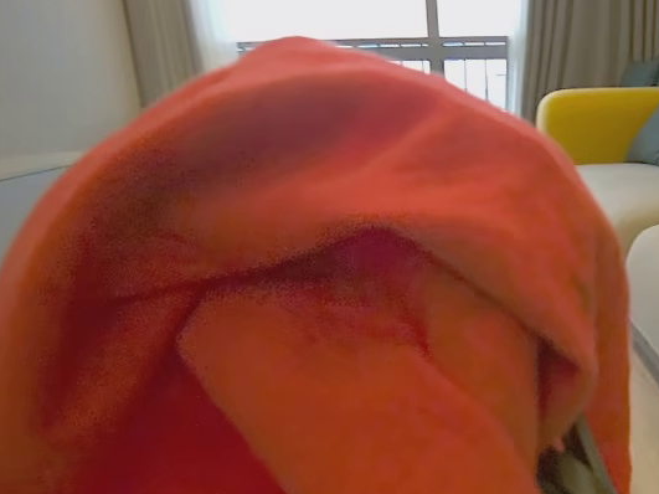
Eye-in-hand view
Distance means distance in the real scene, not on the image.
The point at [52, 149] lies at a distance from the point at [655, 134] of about 254 cm.
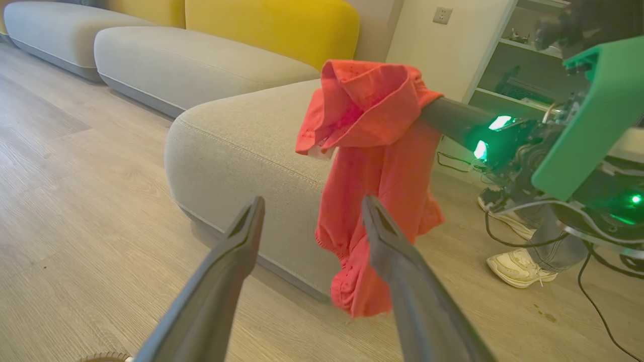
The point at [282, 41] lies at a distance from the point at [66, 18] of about 128 cm.
